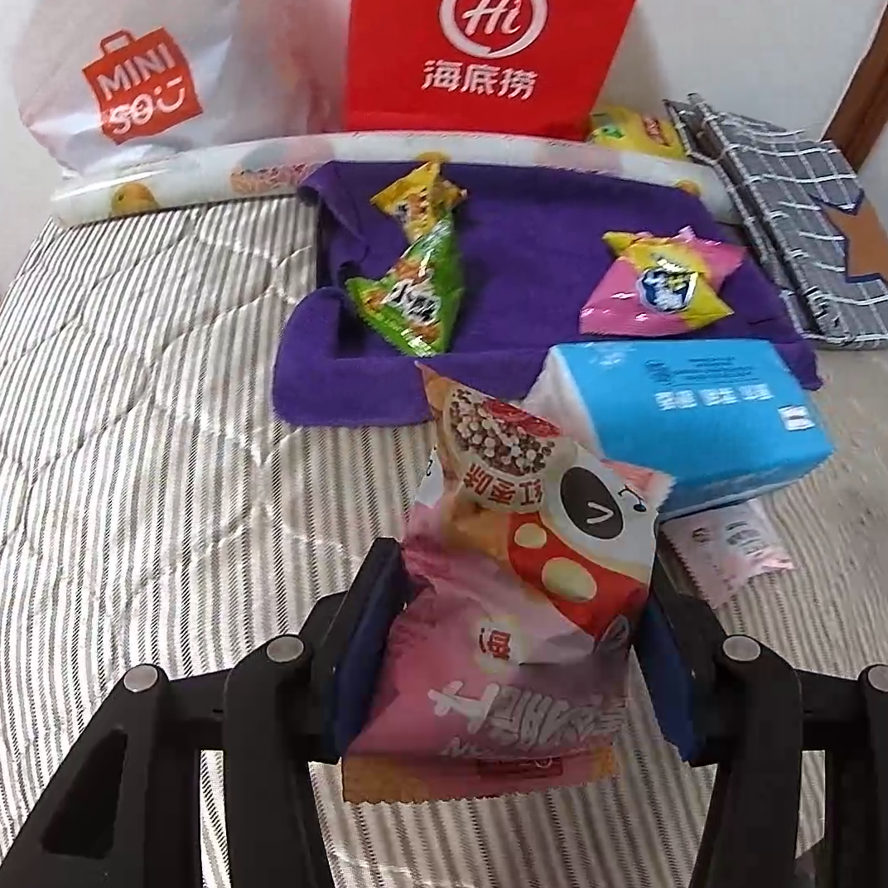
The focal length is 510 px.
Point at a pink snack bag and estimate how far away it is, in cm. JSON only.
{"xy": [527, 547], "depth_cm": 9.2}
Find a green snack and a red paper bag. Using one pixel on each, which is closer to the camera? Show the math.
Green snack: at (412, 307), depth ≈ 27.1 cm
Red paper bag: at (489, 4), depth ≈ 30.2 cm
Compare the depths: 27.1 < 30.2
Answer: green snack
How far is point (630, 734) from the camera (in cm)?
19.8
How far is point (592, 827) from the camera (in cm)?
16.9
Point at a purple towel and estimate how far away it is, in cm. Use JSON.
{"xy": [531, 229], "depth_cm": 38.4}
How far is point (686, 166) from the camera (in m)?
0.44
